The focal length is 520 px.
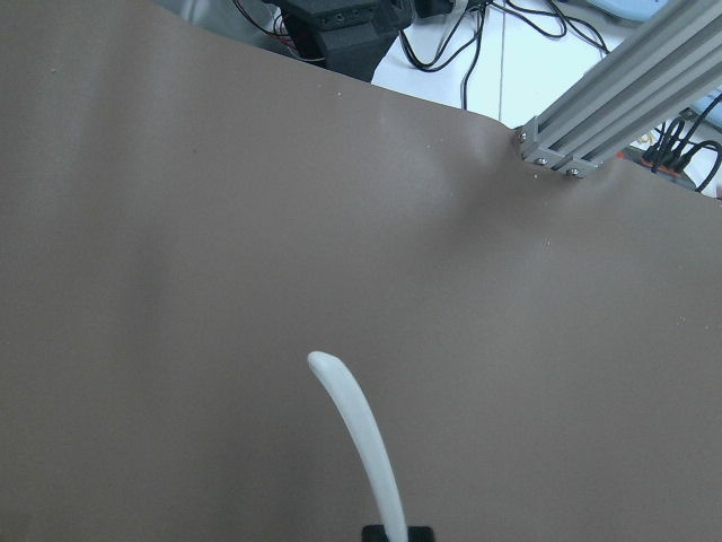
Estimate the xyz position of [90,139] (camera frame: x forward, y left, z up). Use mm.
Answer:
(346, 179, 89)

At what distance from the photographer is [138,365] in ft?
1.042

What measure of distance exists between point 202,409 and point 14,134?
0.211m

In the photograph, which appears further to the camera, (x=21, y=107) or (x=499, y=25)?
(x=499, y=25)

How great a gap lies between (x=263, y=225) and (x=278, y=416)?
0.425 ft

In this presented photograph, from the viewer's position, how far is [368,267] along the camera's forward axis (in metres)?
0.383

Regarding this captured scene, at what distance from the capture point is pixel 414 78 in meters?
0.578

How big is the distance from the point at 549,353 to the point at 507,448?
8.3cm

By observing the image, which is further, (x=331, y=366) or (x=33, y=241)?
(x=33, y=241)

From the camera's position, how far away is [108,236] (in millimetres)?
333

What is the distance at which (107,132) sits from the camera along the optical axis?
350 mm

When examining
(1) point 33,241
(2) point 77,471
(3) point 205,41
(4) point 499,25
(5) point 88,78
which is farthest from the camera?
(4) point 499,25

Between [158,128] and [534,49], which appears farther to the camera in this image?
[534,49]

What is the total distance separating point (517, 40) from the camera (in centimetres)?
64.6

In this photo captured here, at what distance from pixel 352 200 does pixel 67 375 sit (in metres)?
0.219

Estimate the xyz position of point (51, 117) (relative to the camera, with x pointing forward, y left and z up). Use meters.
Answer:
(0.342, 0.203, 0.102)

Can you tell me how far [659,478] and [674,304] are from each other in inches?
5.94

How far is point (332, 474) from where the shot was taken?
0.335m

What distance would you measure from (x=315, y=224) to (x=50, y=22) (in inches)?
8.98

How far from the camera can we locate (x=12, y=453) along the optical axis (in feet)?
0.937

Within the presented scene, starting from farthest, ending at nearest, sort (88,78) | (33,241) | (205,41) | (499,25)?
(499,25), (205,41), (88,78), (33,241)

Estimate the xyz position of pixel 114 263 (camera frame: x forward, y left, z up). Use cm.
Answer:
(32.9, 15.5, 0.7)

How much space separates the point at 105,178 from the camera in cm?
34.2
